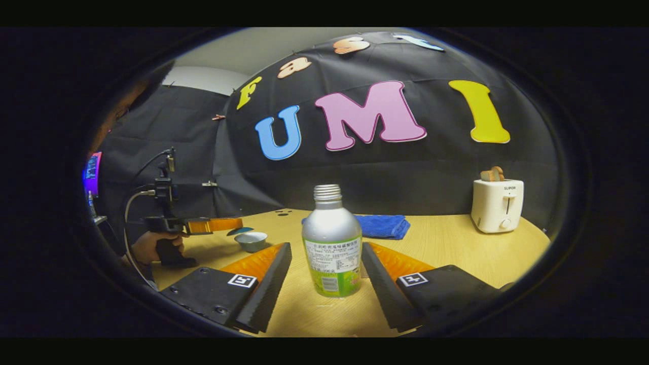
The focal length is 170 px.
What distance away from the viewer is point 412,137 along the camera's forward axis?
0.41 metres

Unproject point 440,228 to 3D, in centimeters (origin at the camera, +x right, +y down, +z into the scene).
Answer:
(29.3, 12.0, 32.4)

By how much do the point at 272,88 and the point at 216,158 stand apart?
0.68m

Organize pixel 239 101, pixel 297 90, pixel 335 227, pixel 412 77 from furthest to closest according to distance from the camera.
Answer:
pixel 239 101
pixel 297 90
pixel 412 77
pixel 335 227

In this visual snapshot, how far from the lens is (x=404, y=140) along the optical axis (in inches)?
16.81

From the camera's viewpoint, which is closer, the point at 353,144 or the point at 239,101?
the point at 353,144

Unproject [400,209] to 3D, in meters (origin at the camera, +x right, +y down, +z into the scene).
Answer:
(0.246, 0.085, 0.487)

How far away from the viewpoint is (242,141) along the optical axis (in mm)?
875

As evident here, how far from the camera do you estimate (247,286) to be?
0.06 metres

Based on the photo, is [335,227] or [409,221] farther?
[409,221]

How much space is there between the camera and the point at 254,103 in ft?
2.54

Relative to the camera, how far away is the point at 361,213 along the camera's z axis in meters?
0.57

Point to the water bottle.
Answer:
(332, 248)

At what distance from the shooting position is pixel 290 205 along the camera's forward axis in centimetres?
74.6

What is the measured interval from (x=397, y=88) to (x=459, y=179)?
371 millimetres

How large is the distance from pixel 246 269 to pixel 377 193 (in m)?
0.49

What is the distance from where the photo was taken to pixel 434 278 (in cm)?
6.2

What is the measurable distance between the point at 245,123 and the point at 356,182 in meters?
0.78

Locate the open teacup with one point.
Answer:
[252,241]
